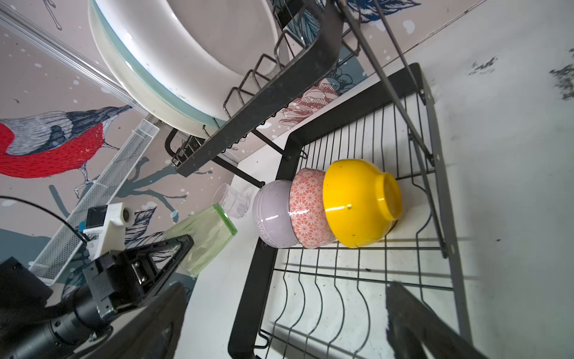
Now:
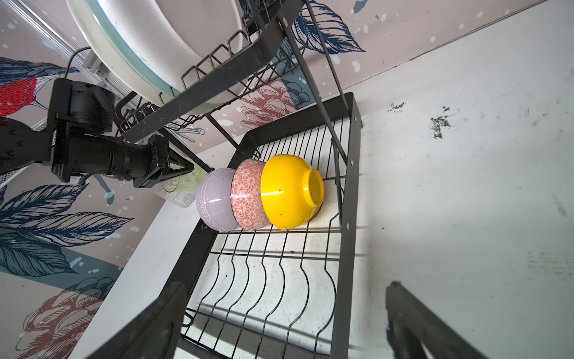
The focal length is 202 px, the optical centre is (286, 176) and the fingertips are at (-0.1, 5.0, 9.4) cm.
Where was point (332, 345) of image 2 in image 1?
out of view
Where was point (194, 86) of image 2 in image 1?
[240, 114]
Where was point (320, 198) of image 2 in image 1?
[399, 207]
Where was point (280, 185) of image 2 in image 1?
[347, 199]
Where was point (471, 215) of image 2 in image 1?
out of view
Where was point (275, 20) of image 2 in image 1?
[332, 2]
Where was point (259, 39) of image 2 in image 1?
[318, 38]
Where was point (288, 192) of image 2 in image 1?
[359, 206]
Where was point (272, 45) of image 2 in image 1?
[335, 39]
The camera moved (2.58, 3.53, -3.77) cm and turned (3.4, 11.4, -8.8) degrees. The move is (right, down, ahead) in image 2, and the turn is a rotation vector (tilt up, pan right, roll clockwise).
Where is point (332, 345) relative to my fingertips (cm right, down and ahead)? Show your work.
In image 1: out of view, so can't triangulate
Estimated depth ≈ 17.2 cm
Right of the camera ≈ 4.0 cm
Down from the camera ≈ 13.5 cm
Offset = (right, down, depth) − fingertips = (4.0, 13.5, 17.2) − (-0.1, 5.0, 9.4) = (4.1, 8.5, 7.8) cm
Between the fingers? no
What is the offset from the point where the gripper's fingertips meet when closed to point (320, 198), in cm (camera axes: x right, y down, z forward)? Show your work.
In image 1: (399, 207)
Lens distortion: small
Corrected for the turn = (399, 207) rotated by (-3.4, -11.4, 8.8) degrees = (346, 229)
Parallax in y = 229 − 198 = 31 px
Pixels from centre = 229 − 176 = 53 px
Depth = (focal length × move down − pixels from centre × move ahead) / parallax = (202 × 3.53 − 53 × (-3.77)) / 31 = (713.06 − (-199.81)) / 31 = 912.87 / 31 = 29.4 cm
Right of the camera ≈ 5.1 cm
Down from the camera ≈ 3.0 cm
Offset = (right, down, depth) − fingertips = (5.1, 3.0, 29.4) − (-0.1, 5.0, 9.4) = (5.2, -2.0, 20.0) cm
Between the fingers? no
